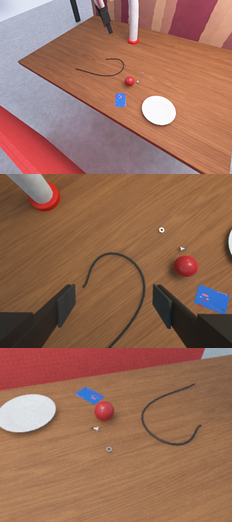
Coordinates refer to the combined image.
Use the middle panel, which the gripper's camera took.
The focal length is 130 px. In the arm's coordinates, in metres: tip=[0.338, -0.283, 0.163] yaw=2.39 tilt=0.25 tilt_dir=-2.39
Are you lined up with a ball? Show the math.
Ball: at (186, 266)
Going straight down, the gripper lands at: (112, 281)
Error right in the image: about 0.181 m
Error up in the image: about 0.041 m
Image right, in the arm's axes = (cos(yaw), sin(yaw)) = (cos(2.39), sin(2.39)) = (-0.731, 0.683)
Image up, in the arm's axes = (-sin(yaw), cos(yaw)) = (-0.683, -0.731)
Move = error right * image right + error up * image up = 0.181 * (-0.731, 0.683) + 0.041 * (-0.683, -0.731) = (-0.160, 0.094) m
Target = tip + move = (0.338, -0.283) + (-0.160, 0.094) = (0.178, -0.189) m
Distance to move = sqrt((-0.160)^2 + 0.094^2) = 0.186 m
Lined up (within 0.02 m)? 0.186 >= 0.02, so no
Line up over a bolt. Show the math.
Bolt: at (181, 248)
Going straight down, the gripper lands at: (112, 281)
Error right in the image: about 0.196 m
Error up in the image: about 0.092 m
Image right, in the arm's axes = (cos(yaw), sin(yaw)) = (cos(2.39), sin(2.39)) = (-0.731, 0.683)
Image up, in the arm's axes = (-sin(yaw), cos(yaw)) = (-0.683, -0.731)
Move = error right * image right + error up * image up = 0.196 * (-0.731, 0.683) + 0.092 * (-0.683, -0.731) = (-0.206, 0.067) m
Target = tip + move = (0.338, -0.283) + (-0.206, 0.067) = (0.132, -0.216) m
Distance to move = sqrt((-0.206)^2 + 0.067^2) = 0.217 m
Lined up to begin with (within 0.02 m)? 0.217 >= 0.02, so no
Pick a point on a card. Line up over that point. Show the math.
Card: at (211, 299)
Going straight down, the gripper lands at: (112, 281)
Error right in the image: about 0.274 m
Error up in the image: about -0.048 m
Image right, in the arm's axes = (cos(yaw), sin(yaw)) = (cos(2.39), sin(2.39)) = (-0.731, 0.683)
Image up, in the arm's axes = (-sin(yaw), cos(yaw)) = (-0.683, -0.731)
Move = error right * image right + error up * image up = 0.274 * (-0.731, 0.683) + (-0.048) * (-0.683, -0.731) = (-0.168, 0.222) m
Target = tip + move = (0.338, -0.283) + (-0.168, 0.222) = (0.170, -0.061) m
Distance to move = sqrt((-0.168)^2 + 0.222^2) = 0.278 m
Lined up to begin with (within 0.02 m)? 0.278 >= 0.02, so no
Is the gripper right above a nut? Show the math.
Nut: at (162, 229)
Going straight down, the gripper lands at: (112, 281)
Error right in the image: about 0.148 m
Error up in the image: about 0.152 m
Image right, in the arm's axes = (cos(yaw), sin(yaw)) = (cos(2.39), sin(2.39)) = (-0.731, 0.683)
Image up, in the arm's axes = (-sin(yaw), cos(yaw)) = (-0.683, -0.731)
Move = error right * image right + error up * image up = 0.148 * (-0.731, 0.683) + 0.152 * (-0.683, -0.731) = (-0.212, -0.010) m
Target = tip + move = (0.338, -0.283) + (-0.212, -0.010) = (0.126, -0.293) m
Distance to move = sqrt((-0.212)^2 + (-0.010)^2) = 0.212 m
Lined up (within 0.02 m)? 0.212 >= 0.02, so no
